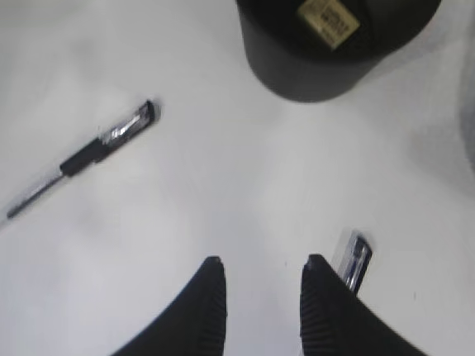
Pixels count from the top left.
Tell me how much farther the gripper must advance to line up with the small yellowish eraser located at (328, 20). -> 15.1 cm
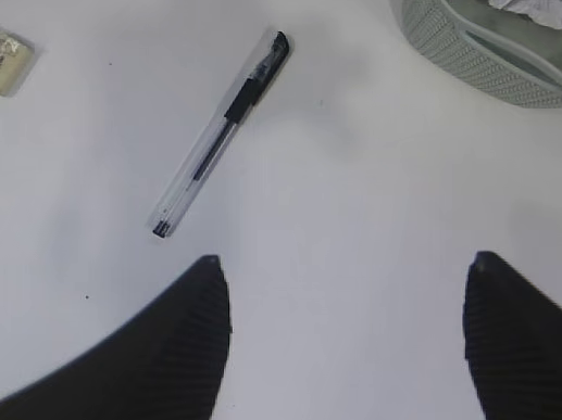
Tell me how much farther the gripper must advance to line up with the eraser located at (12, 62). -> 21.1 cm
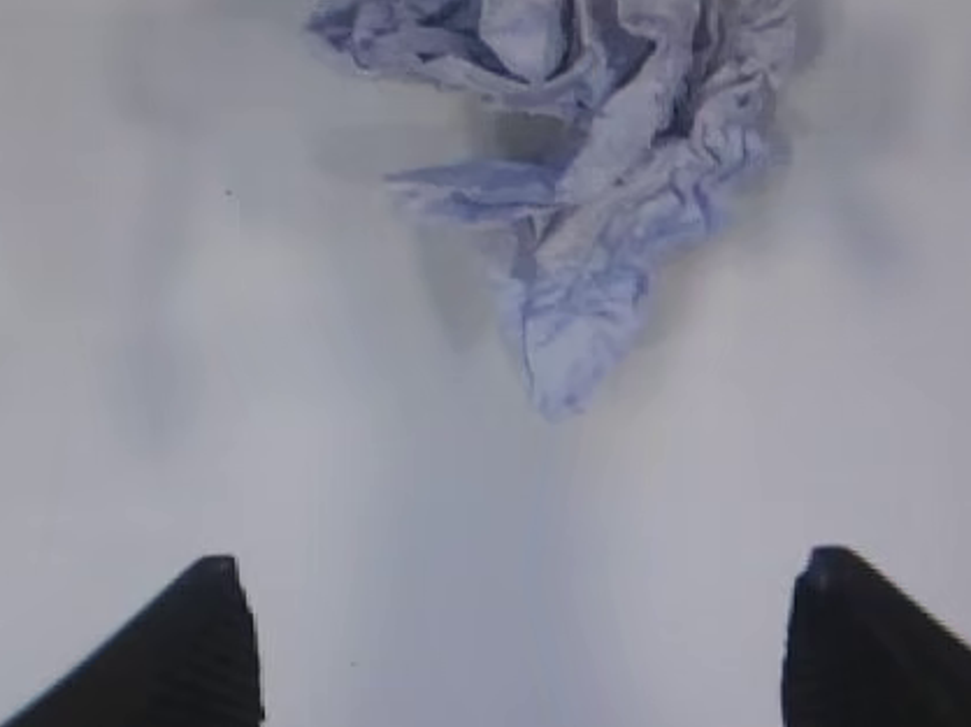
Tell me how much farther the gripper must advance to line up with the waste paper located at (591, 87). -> 11.0 cm
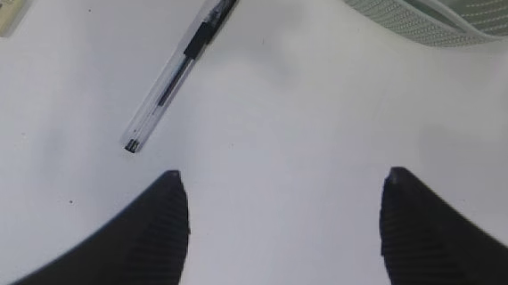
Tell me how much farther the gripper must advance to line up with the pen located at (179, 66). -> 21.9 cm
